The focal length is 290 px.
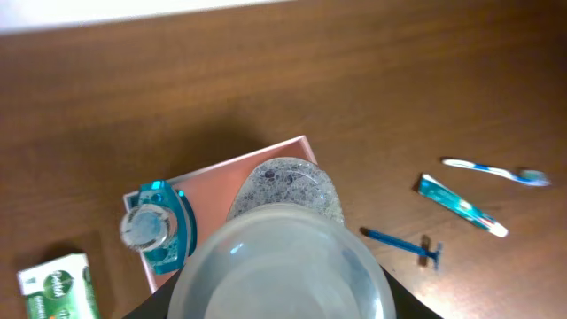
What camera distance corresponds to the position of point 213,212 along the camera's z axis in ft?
1.238

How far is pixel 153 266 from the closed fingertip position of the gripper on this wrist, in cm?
18.0

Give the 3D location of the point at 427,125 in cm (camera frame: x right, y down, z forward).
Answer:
(23.6, -5.7, 47.2)

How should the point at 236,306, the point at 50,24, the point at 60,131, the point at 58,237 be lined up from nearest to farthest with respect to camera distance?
the point at 236,306 → the point at 58,237 → the point at 60,131 → the point at 50,24

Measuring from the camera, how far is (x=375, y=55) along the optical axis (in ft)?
1.585

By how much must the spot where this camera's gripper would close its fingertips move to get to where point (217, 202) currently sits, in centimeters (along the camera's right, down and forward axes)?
(-8.8, 2.2, 28.5)

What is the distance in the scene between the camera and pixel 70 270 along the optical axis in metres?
0.304

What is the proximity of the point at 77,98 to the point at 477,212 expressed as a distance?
0.587 meters

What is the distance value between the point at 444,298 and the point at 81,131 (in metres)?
0.545

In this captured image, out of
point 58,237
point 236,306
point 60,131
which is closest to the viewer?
point 236,306

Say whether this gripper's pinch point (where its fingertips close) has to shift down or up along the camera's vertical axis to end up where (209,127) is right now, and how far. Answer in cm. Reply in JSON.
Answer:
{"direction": "up", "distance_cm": 8.0}

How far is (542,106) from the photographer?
0.532m

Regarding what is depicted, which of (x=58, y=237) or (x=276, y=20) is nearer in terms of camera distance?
(x=58, y=237)

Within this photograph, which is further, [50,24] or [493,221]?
[493,221]

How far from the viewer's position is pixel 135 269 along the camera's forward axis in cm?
34.1

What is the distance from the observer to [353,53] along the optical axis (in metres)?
0.476

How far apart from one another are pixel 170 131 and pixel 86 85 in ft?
0.413

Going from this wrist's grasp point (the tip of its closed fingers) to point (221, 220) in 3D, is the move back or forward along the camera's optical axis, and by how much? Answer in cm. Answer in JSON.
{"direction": "forward", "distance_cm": 28.2}

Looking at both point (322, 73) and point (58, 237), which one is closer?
point (58, 237)

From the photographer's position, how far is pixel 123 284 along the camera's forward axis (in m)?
0.335

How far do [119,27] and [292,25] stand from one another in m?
0.259

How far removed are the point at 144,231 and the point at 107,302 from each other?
20.9 centimetres

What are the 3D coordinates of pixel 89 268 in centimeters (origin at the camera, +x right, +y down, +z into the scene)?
(-22.7, 12.7, 33.2)

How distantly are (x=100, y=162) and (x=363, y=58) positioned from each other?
419 millimetres

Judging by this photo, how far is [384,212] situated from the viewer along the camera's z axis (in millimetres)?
422

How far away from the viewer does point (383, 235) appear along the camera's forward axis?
1.336 feet

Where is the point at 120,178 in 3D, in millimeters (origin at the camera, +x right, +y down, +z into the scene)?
(-207, 23, 360)
